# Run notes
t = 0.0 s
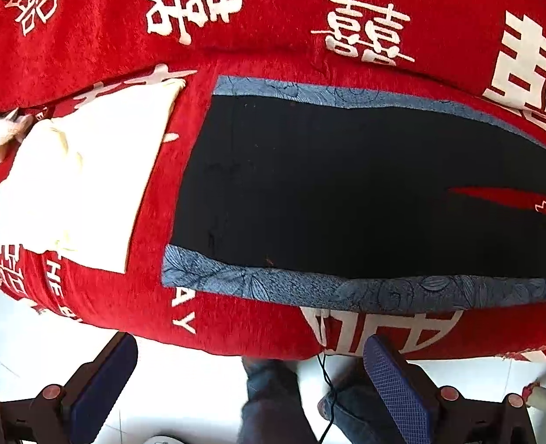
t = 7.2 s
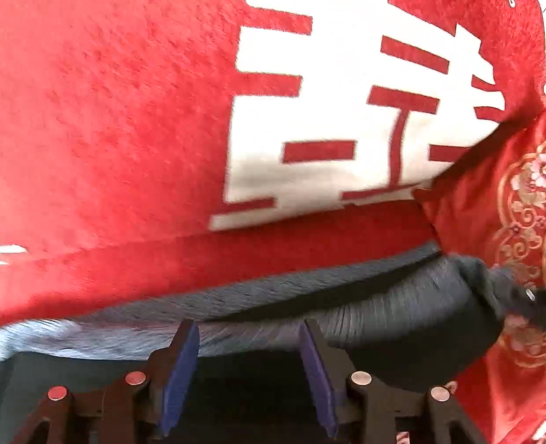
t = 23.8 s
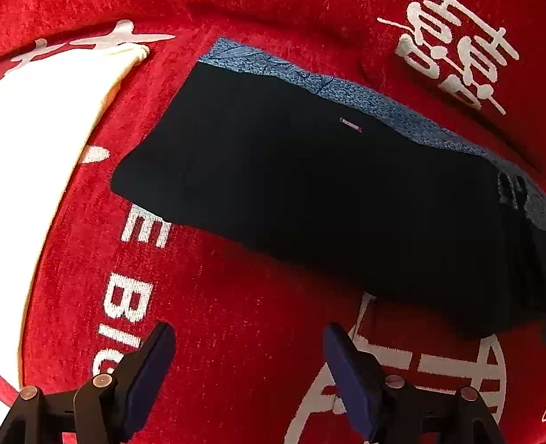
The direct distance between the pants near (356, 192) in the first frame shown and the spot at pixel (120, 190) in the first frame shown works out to 0.353 m.
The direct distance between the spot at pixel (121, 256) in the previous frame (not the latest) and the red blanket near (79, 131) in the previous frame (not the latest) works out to 0.139 m.
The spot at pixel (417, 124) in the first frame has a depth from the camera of 0.392 m.
